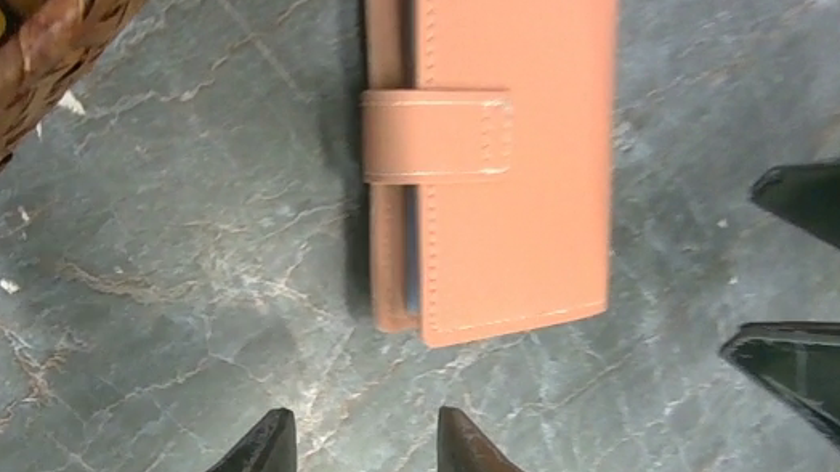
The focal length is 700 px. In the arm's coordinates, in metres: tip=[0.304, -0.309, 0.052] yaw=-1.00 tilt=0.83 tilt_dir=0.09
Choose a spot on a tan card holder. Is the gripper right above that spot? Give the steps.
Tan card holder: at (491, 20)
Spot straight below the gripper: (294, 381)
Error right in the image ≈ 0.041 m
Error up in the image ≈ 0.090 m
Image right, in the arm's axes = (cos(yaw), sin(yaw)) = (cos(-1.00), sin(-1.00)) = (0.540, -0.841)
Image up, in the arm's axes = (-sin(yaw), cos(yaw)) = (0.841, 0.540)
Move = error right · image right + error up · image up = 0.041 · (0.540, -0.841) + 0.090 · (0.841, 0.540) = (0.098, 0.014) m
Goal = tip + move = (0.304, -0.309) + (0.098, 0.014) = (0.402, -0.295) m
Length of the move = √(0.098² + 0.014²) = 0.099 m
Lined up (within 0.02 m)? 0.099 ≥ 0.02, so no
